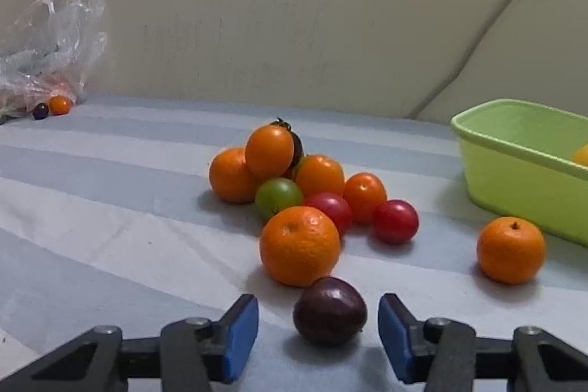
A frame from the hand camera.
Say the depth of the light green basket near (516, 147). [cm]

22.4cm.

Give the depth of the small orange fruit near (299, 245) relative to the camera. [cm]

I'd say 18.7cm.

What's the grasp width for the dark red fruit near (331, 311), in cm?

My estimate is 2.9cm.

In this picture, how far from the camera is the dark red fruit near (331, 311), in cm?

The dark red fruit near (331, 311) sits about 16.0cm away.

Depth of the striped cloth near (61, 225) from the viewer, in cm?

24.3cm or so.

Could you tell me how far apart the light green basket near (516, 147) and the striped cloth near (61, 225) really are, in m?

~0.295m

